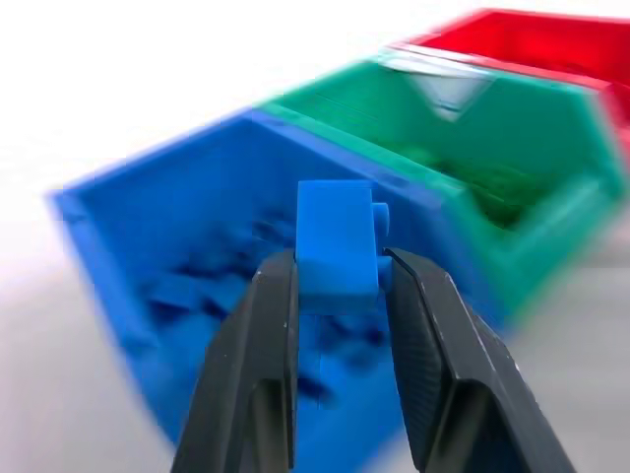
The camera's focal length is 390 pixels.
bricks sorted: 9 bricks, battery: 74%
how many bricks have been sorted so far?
9 bricks have been sorted so far.
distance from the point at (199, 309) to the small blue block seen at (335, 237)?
About 15.4 cm.
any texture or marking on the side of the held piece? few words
round studs on one side
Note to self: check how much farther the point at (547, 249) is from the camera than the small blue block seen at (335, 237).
That's about 9.5 cm.
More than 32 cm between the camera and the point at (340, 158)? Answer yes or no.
no
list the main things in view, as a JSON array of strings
["gripper fingers", "blue brick", "blue bin", "green bin", "red bin"]
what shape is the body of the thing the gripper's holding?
It's a rectangular block.
